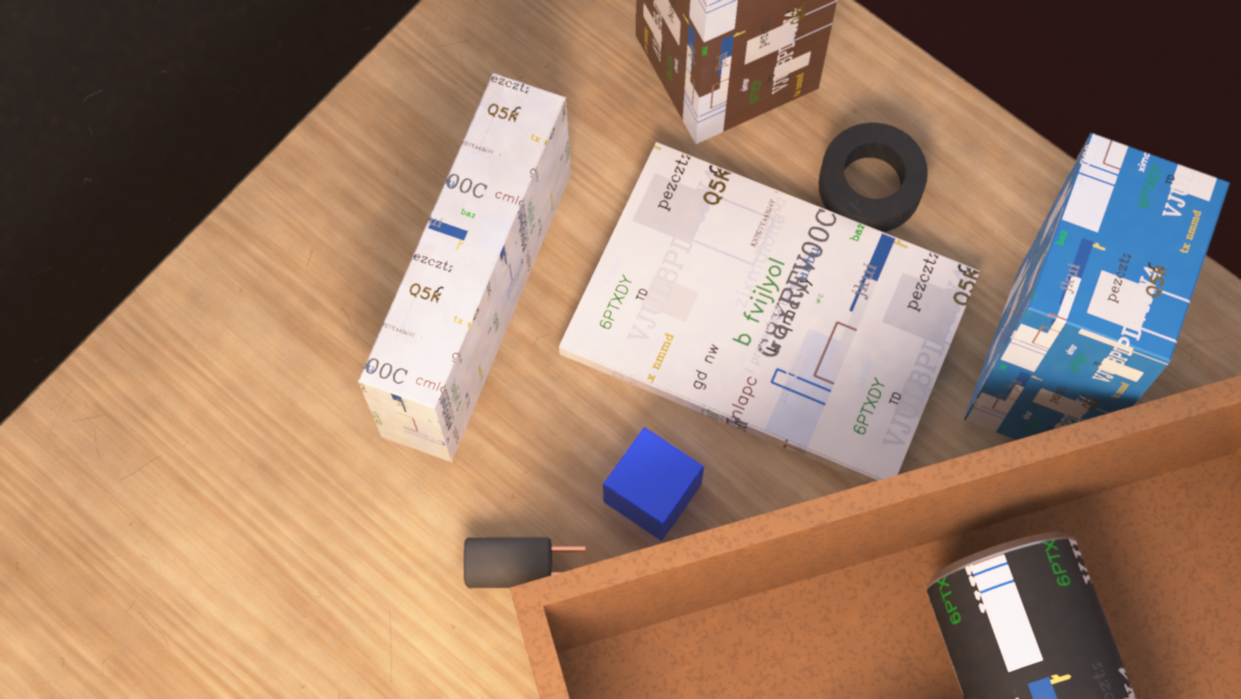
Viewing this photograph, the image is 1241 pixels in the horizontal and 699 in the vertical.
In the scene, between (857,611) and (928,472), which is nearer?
(928,472)

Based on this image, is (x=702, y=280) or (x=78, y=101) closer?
(x=702, y=280)

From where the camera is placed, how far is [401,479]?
96.4cm

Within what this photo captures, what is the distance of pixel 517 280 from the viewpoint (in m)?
0.97

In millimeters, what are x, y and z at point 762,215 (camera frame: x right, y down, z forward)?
(74, -69, 998)

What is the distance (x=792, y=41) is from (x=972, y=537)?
10.36 inches

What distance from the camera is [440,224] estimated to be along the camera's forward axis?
90.9 cm

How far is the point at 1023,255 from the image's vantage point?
1003 millimetres

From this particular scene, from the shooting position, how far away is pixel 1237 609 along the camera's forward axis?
939 mm

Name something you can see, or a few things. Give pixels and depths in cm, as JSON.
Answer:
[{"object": "box", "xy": [469, 269], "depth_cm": 90.2}, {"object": "cube", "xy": [652, 483], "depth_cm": 92.7}]

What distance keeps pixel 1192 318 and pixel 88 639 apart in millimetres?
581

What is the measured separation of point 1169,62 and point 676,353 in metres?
0.69

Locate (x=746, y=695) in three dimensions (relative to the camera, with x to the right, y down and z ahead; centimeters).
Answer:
(6.1, 16.7, 92.6)

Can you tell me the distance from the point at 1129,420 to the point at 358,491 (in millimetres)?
377

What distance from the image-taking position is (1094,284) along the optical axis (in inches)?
32.34

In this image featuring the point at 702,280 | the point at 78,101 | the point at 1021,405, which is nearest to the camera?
the point at 1021,405

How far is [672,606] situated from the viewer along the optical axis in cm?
90.8

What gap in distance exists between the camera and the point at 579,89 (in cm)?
103.5
